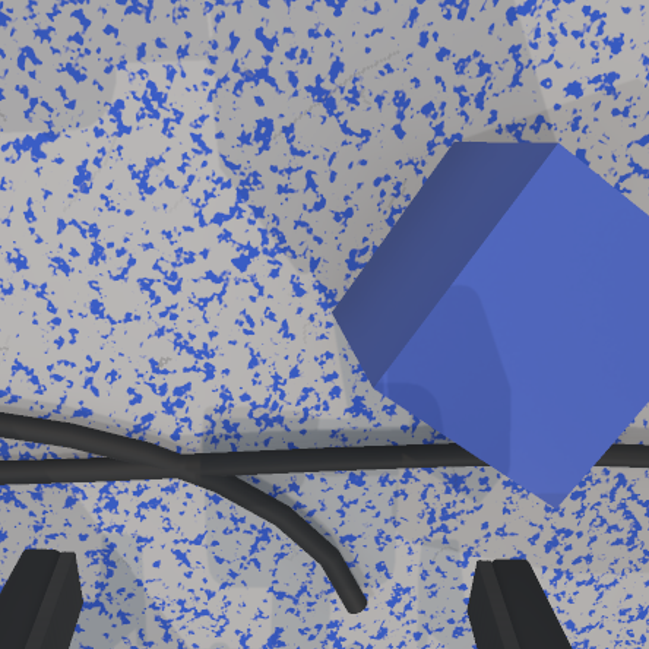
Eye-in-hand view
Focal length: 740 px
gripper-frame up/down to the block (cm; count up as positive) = 4.8
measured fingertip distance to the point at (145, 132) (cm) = 9.6
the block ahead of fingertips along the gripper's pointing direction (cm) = 1.1
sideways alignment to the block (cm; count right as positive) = 4.0
